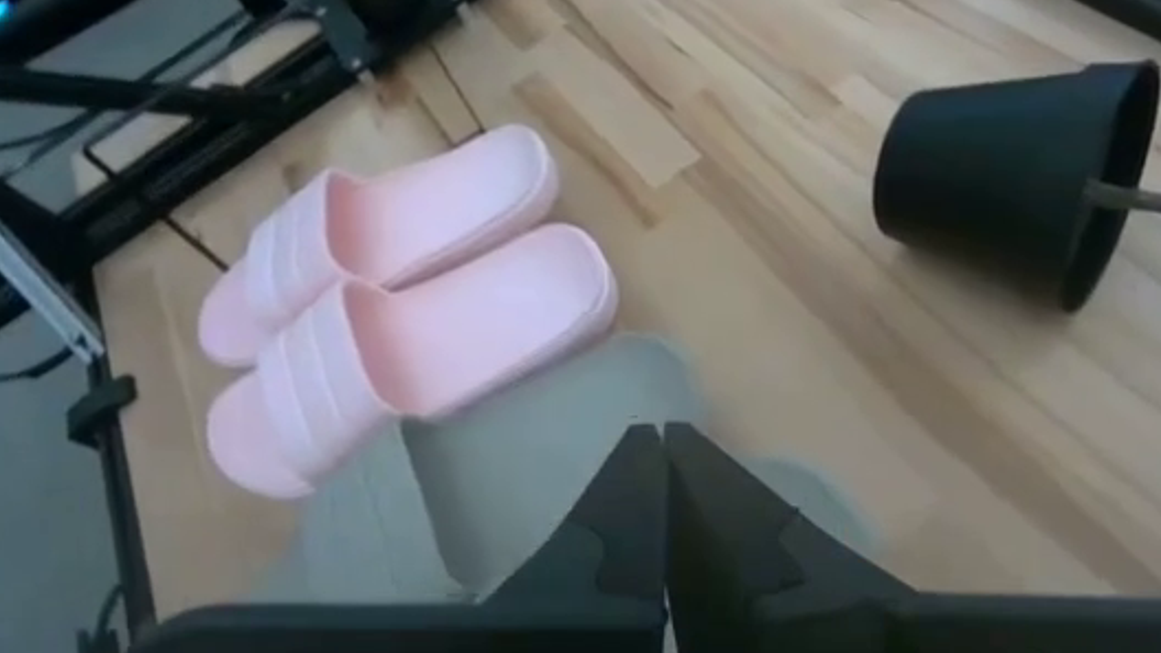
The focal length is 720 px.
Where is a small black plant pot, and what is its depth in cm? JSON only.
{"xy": [1001, 146], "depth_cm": 32.2}
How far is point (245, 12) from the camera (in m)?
0.878
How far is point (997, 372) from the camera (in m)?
0.374
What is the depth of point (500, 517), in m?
0.341
